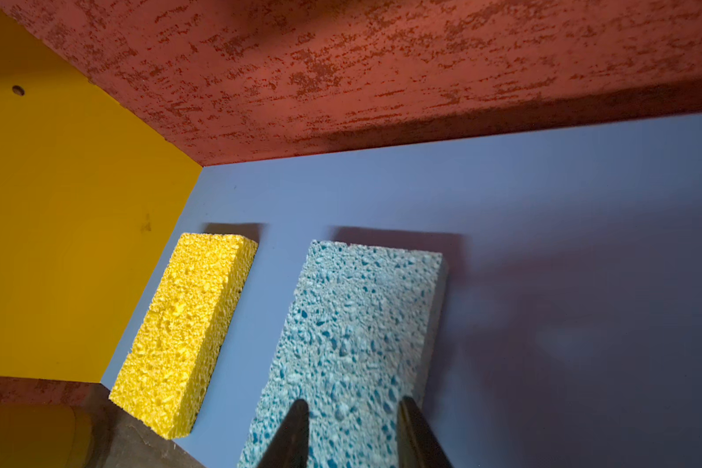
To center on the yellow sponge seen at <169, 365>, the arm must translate left.
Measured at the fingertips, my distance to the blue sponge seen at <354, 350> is 4.1 cm.
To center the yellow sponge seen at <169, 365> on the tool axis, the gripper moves 11.2 cm to the left and 6.2 cm down.
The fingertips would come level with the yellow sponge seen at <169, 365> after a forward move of 7.7 cm.
